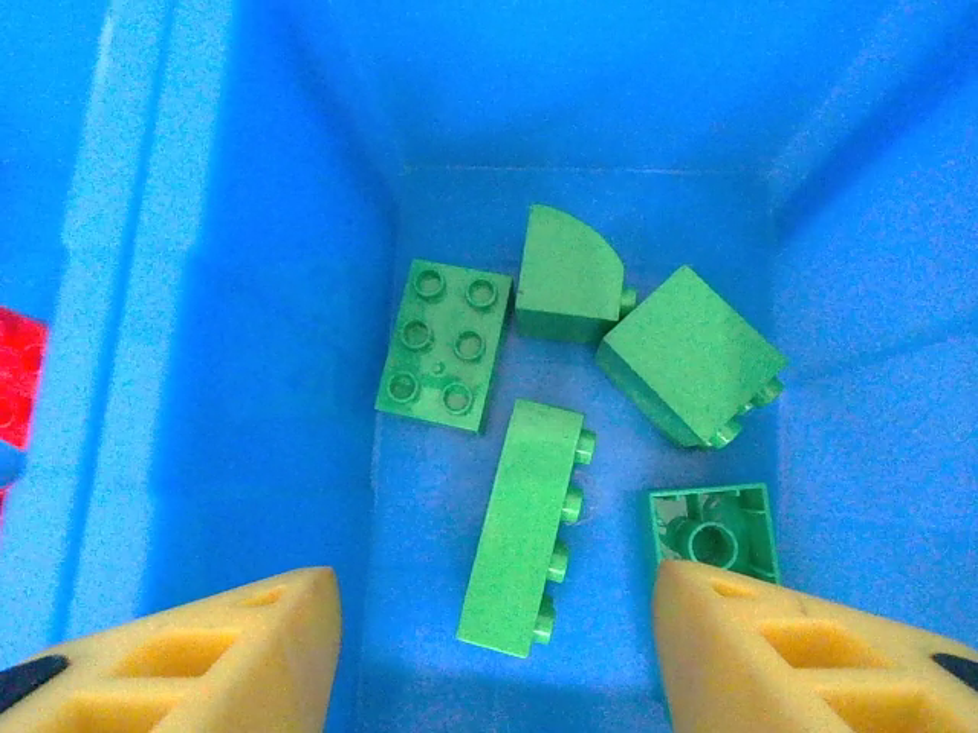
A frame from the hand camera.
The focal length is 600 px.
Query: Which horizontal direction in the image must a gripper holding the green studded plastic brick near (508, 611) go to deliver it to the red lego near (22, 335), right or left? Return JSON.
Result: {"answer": "left"}
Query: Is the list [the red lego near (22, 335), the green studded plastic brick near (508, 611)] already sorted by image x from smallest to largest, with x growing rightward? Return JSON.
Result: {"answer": "yes"}
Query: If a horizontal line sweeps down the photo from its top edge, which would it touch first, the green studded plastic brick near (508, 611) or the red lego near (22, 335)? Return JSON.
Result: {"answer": "the red lego"}
